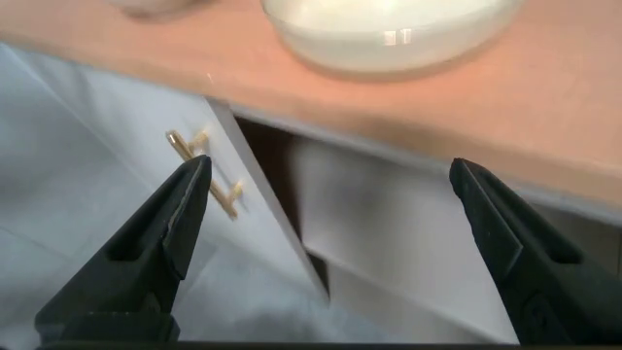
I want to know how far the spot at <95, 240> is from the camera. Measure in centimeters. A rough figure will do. ~68cm.
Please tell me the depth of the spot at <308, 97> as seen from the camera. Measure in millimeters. ~177mm.
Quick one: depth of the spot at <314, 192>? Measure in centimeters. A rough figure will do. ~58cm.
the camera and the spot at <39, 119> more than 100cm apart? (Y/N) N.
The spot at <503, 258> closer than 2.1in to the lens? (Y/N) N.
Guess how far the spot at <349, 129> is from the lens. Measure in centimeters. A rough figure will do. ~18cm.
